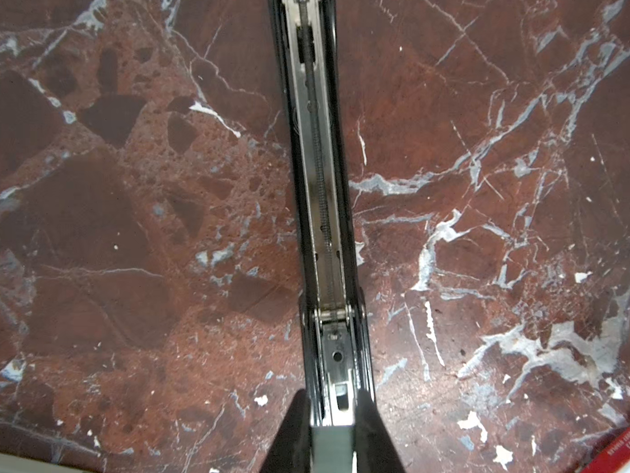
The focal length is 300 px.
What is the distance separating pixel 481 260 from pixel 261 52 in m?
0.144

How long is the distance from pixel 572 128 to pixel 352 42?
0.380 feet

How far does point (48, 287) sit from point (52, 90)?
0.089 meters

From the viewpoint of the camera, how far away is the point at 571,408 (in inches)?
5.91

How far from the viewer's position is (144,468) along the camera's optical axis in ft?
0.526

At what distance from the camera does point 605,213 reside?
0.145 meters

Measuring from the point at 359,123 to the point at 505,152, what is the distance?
7.4 centimetres

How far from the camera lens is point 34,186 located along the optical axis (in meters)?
0.155

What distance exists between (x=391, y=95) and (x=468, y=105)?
0.038 metres

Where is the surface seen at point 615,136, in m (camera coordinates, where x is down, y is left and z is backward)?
(-0.047, -0.150, -0.143)

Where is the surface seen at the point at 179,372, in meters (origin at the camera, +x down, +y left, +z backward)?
(0.063, 0.068, -0.157)

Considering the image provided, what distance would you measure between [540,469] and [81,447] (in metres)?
0.236

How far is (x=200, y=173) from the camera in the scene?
0.152 meters

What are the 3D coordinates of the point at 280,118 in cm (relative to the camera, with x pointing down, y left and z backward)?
(-5.4, 1.6, -14.9)

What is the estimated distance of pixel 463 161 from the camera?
146 mm

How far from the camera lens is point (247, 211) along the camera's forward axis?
0.498 feet

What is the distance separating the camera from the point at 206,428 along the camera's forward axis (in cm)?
15.8

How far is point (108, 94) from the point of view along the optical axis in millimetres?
152
